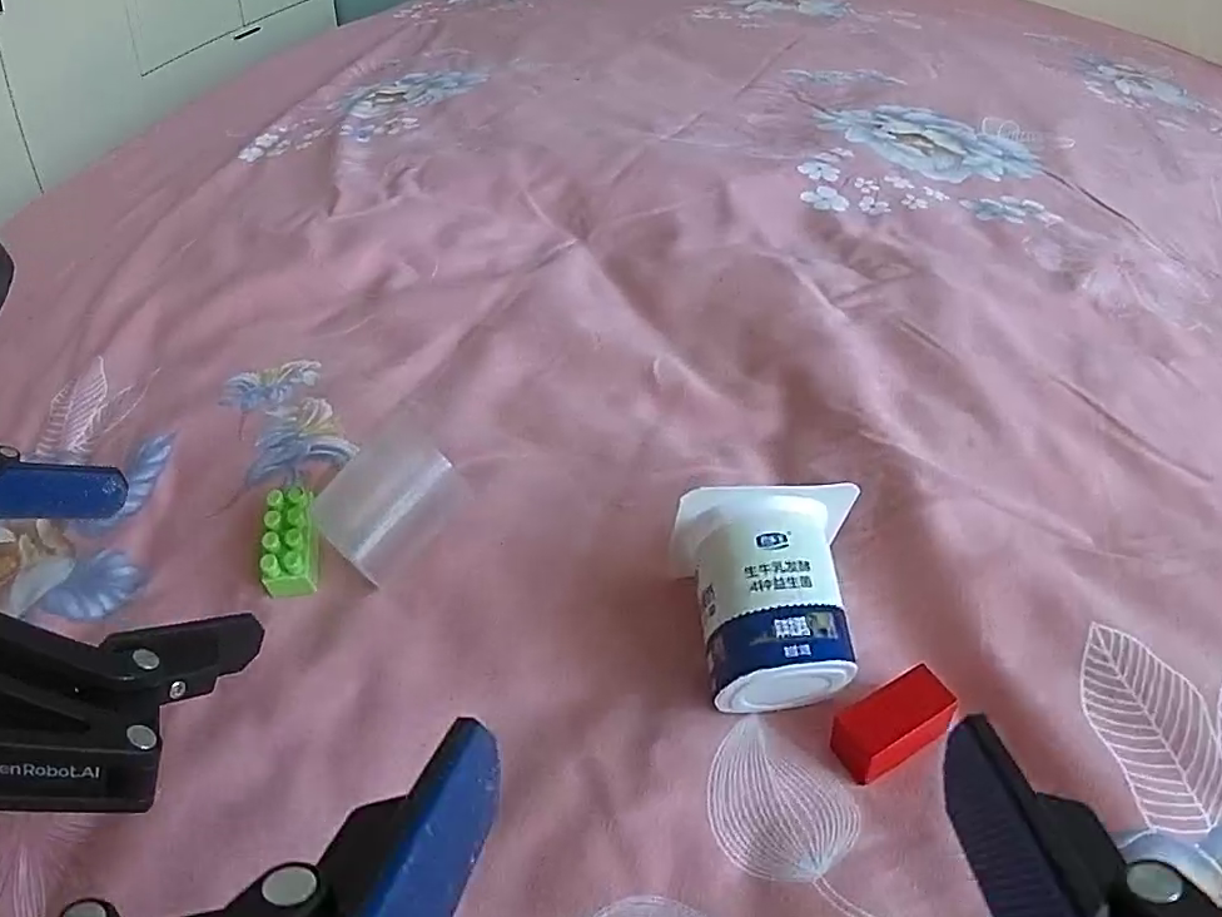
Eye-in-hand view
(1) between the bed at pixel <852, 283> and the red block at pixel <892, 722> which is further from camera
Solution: It would be the bed.
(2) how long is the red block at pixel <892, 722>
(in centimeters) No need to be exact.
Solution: 4 centimeters or so.
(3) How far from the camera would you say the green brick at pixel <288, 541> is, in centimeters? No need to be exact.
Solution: Estimated at 28 centimeters.
